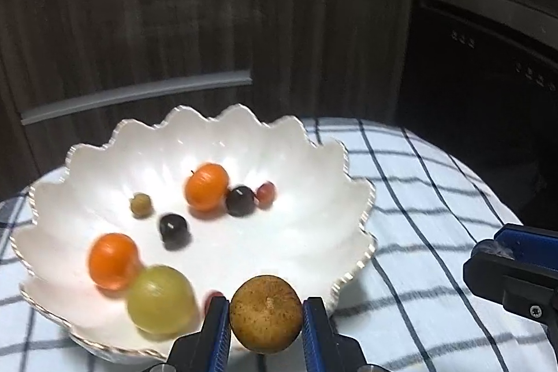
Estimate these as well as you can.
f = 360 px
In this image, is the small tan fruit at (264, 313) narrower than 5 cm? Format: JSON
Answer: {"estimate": true}
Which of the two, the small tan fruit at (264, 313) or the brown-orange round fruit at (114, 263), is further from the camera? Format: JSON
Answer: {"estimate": "brown-orange round fruit"}
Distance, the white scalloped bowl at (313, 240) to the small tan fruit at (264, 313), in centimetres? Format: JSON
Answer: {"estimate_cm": 19.3}
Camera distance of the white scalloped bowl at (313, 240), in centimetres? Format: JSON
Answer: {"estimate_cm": 29.8}
